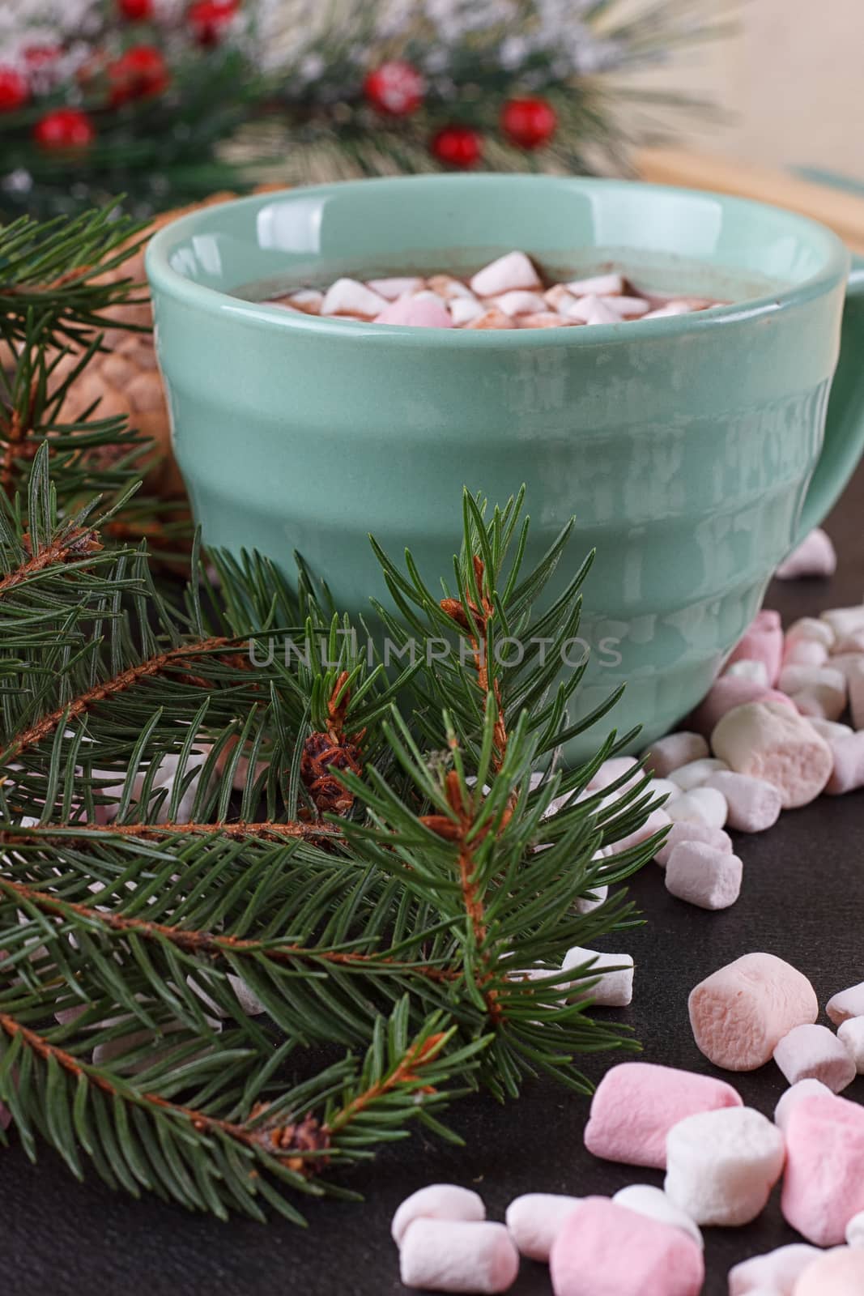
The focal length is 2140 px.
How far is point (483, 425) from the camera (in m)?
0.34
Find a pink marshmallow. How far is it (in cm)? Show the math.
Position in the image: (648, 1110)
Edges: (585, 1136), (721, 1080)
Size in pixels = √((721 - 585)² + (1136 - 1080)²) = 147 px
Real size ≈ 2.0 cm
Depth = focal length · real size / size in pixels = 2140 · 2.0 / 147 = 29.1 cm
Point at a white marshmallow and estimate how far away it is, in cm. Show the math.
Position in the image: (723, 1164)
Edges: (675, 1204), (771, 1124)
Size in pixels = √((771 - 675)² + (1204 - 1124)²) = 125 px
Real size ≈ 1.6 cm
Depth = focal length · real size / size in pixels = 2140 · 1.6 / 125 = 27.4 cm
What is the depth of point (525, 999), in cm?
28.9
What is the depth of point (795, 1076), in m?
0.31
